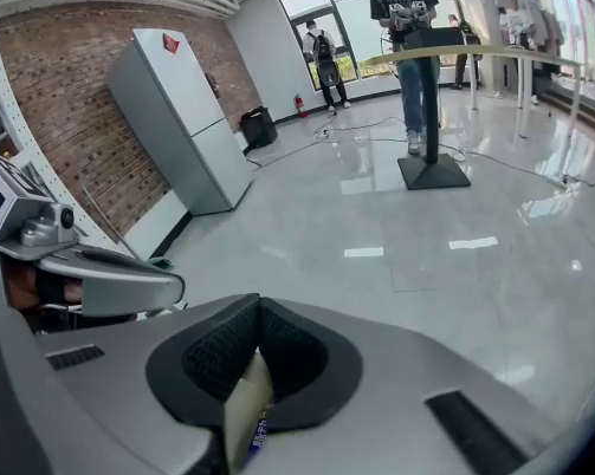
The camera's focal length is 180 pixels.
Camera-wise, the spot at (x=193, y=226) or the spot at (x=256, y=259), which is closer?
spot at (x=256, y=259)

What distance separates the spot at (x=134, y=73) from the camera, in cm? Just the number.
58.7

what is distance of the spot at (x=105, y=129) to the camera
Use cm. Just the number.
72.8

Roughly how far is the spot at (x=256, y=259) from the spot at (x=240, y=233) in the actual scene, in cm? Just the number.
27.8

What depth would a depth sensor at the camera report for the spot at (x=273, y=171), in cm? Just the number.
162.4

